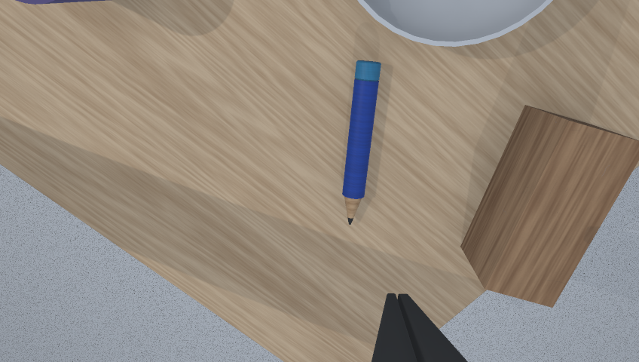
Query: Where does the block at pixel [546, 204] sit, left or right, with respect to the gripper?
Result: With respect to the fingers, the block at pixel [546, 204] is located on the right.
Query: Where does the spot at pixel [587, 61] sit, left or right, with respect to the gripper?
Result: With respect to the fingers, the spot at pixel [587, 61] is located on the right.
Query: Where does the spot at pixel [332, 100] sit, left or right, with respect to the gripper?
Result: With respect to the fingers, the spot at pixel [332, 100] is located on the left.
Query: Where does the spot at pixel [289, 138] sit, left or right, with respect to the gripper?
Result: With respect to the fingers, the spot at pixel [289, 138] is located on the left.
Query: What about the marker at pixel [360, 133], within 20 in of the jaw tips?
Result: yes
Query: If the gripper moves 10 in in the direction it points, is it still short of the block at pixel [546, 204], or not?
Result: no
